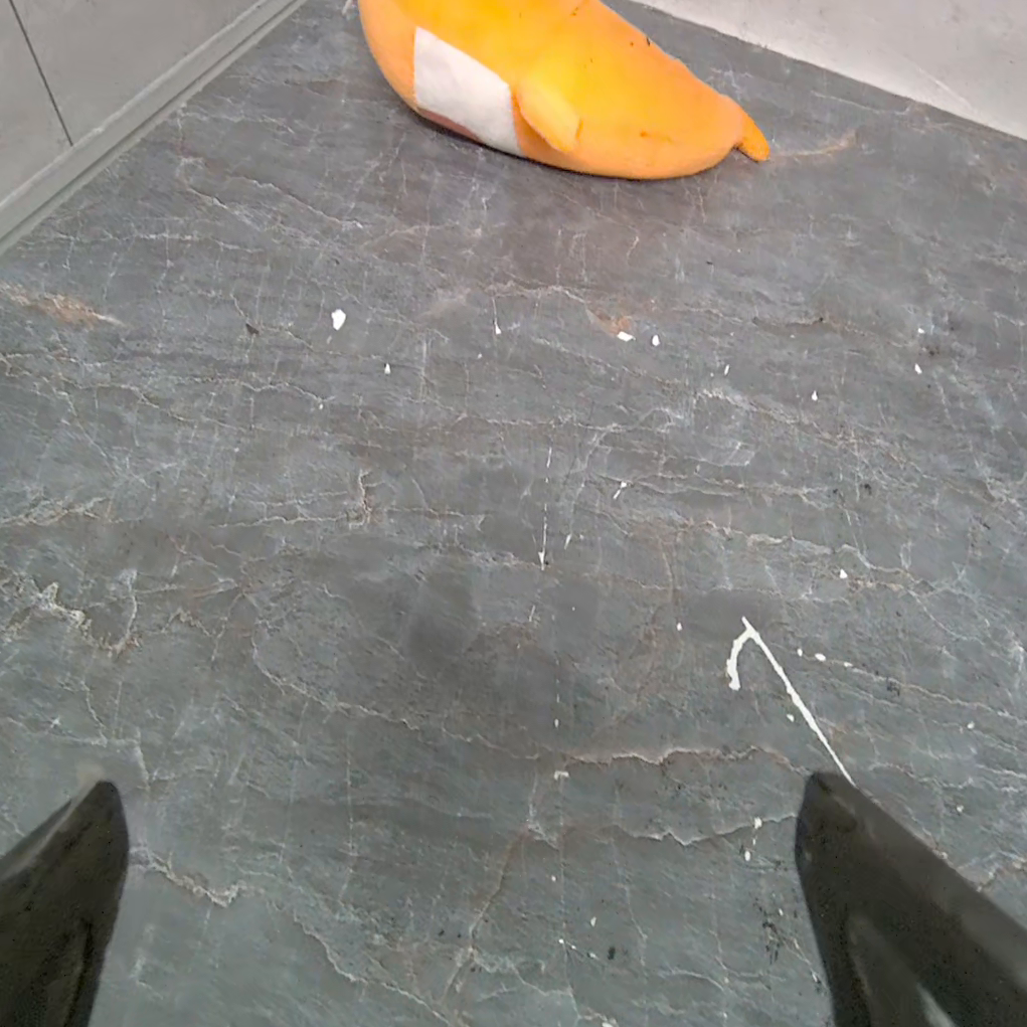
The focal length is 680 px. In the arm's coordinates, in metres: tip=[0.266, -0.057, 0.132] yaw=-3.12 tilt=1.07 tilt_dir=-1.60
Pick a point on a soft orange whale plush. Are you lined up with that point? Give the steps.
Soft orange whale plush: pixel (534, 45)
Where the gripper would land if it went straight down: (420, 884)
Gap right in the image: about 0.039 m
Gap up in the image: about 0.305 m
Image right, in the arm's axes = (cos(yaw), sin(yaw)) = (cos(-3.12), sin(-3.12)) = (-1.000, -0.022)
Image up, in the arm's axes = (-sin(yaw), cos(yaw)) = (0.022, -1.000)
Move = gap right * image right + gap up * image up = 0.039 * (-1.000, -0.022) + 0.305 * (0.022, -1.000) = (-0.032, -0.306) m
Goal = tip + move = (0.266, -0.057) + (-0.032, -0.306) = (0.234, -0.363) m
Distance to move = sqrt((-0.032)^2 + (-0.306)^2) = 0.308 m
Lined up (within 0.02 m)? 0.308 >= 0.02, so no
